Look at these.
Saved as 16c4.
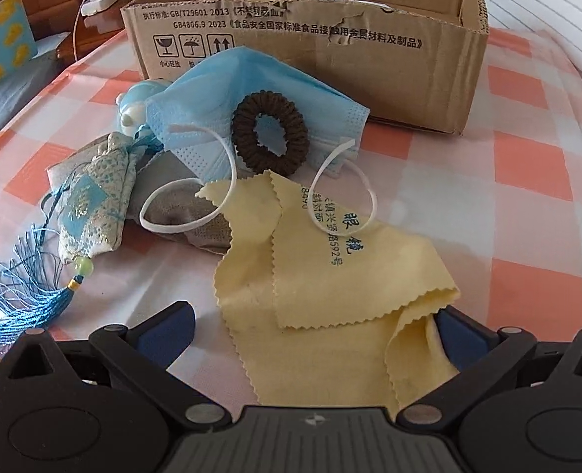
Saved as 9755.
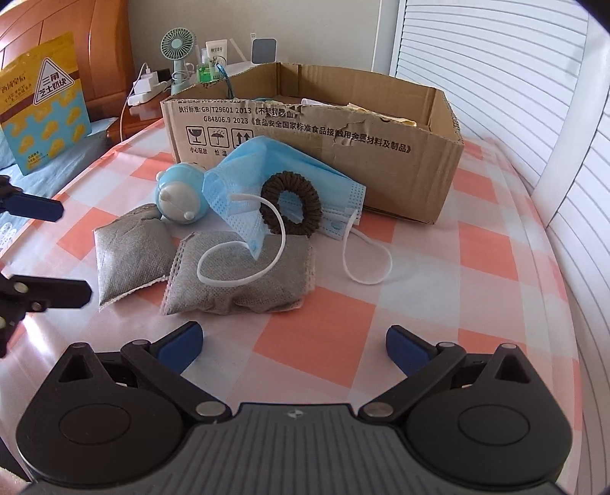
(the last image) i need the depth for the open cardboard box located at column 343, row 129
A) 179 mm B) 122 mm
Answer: A) 179 mm
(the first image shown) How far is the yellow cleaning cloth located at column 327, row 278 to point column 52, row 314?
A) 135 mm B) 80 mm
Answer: A) 135 mm
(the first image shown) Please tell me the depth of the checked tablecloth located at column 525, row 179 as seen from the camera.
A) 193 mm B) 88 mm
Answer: A) 193 mm
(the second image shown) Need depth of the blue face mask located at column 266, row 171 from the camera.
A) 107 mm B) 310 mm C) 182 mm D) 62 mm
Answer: C) 182 mm
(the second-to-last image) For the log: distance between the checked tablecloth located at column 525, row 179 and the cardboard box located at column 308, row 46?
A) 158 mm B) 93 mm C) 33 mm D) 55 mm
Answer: A) 158 mm
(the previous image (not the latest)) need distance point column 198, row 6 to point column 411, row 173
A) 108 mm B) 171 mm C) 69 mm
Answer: B) 171 mm
